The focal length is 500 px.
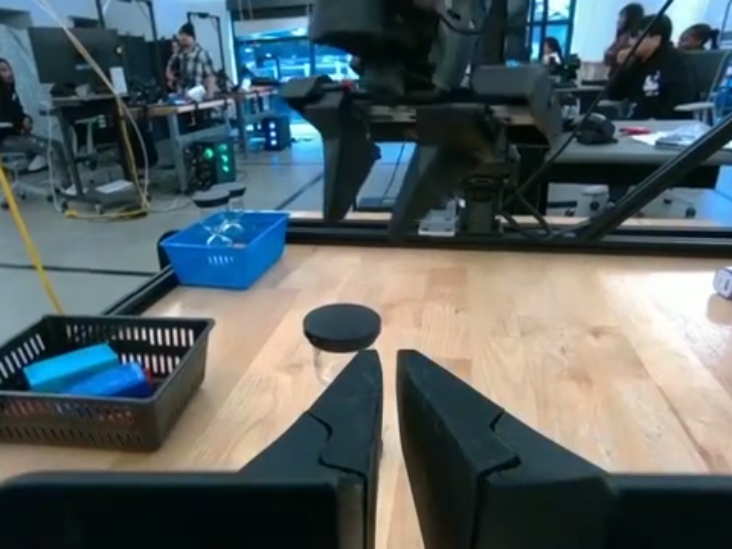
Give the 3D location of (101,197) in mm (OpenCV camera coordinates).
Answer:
(-2130, -621, 3848)

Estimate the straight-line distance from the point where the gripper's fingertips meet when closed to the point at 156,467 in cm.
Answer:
26.9

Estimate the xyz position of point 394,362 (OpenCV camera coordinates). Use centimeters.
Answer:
(2.4, 7.6, 42.8)

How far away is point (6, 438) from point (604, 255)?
0.658 m

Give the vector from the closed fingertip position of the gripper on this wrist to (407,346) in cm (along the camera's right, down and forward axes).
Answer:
(3.4, 4.6, 34.3)

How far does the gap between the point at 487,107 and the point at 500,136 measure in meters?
0.030

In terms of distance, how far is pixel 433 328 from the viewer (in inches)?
18.98

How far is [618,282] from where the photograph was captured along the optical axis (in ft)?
1.880

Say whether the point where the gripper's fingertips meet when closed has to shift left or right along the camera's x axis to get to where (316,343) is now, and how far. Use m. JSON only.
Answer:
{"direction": "left", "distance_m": 0.032}

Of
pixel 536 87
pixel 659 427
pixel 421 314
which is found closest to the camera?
pixel 536 87

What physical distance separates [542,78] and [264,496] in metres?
0.256

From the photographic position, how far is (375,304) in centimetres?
53.6

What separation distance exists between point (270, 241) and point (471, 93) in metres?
0.400

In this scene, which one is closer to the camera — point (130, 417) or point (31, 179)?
point (130, 417)

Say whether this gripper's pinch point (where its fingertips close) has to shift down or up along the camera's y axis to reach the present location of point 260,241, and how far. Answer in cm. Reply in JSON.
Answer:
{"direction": "up", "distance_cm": 5.9}

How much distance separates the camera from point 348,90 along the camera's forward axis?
317 millimetres

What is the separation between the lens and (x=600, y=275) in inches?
23.34

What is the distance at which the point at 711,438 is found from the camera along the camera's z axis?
336mm

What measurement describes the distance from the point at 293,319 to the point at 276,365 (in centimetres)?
8.6

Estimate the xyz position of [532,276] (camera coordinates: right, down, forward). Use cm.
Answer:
(19.5, 0.3, 59.2)

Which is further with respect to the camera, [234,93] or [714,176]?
[234,93]

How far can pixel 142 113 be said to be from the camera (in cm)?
384.9

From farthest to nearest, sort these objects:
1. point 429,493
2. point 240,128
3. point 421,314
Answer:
point 240,128 > point 421,314 > point 429,493

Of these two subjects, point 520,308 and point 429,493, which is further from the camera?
point 520,308

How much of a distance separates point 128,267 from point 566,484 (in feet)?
10.164

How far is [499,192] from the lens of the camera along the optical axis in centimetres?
68.2

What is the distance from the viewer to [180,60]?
3962 millimetres
